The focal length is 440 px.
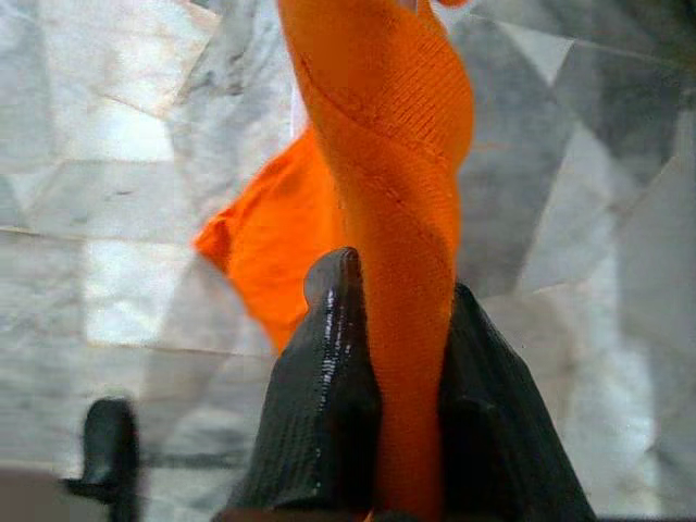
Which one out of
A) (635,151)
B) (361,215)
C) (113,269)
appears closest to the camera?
(361,215)

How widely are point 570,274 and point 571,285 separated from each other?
1.8cm

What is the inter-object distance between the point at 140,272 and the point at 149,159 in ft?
0.578

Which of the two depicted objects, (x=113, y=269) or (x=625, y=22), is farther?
(x=625, y=22)

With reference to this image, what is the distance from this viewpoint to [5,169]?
661 millimetres

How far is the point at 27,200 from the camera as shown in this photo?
2.151ft

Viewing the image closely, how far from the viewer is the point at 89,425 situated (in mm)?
607

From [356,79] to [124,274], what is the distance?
675 mm

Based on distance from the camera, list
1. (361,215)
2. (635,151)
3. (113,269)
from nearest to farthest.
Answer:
(361,215), (113,269), (635,151)

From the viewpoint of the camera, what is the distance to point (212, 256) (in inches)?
25.57

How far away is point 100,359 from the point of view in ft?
2.065

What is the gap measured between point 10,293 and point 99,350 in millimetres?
155

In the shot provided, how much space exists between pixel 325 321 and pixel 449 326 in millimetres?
18

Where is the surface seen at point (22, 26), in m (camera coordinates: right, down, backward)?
(-0.521, -0.368, -0.701)

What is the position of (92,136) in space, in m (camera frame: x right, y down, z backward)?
(-0.397, -0.187, -0.679)

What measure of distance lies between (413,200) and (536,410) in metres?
0.033

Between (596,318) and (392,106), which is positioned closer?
(392,106)

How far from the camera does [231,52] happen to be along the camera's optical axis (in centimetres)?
71.8

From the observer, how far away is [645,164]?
2.595 feet

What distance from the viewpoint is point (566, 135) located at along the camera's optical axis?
2.522 feet

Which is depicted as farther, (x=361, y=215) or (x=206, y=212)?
(x=206, y=212)

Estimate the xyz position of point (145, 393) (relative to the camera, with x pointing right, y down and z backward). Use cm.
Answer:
(-29.2, 19.5, -62.7)

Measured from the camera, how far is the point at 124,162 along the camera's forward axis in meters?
0.675
